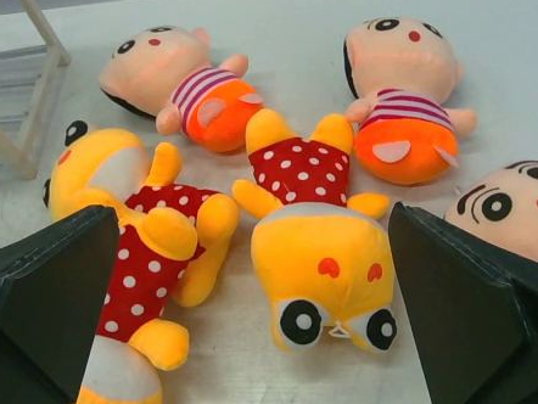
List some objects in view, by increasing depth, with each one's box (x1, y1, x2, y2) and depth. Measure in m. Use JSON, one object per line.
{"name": "yellow plush toy", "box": [234, 110, 397, 352], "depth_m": 0.326}
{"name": "plush boy doll", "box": [344, 17, 477, 185], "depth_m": 0.428}
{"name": "plush boy doll", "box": [100, 26, 263, 152], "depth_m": 0.467}

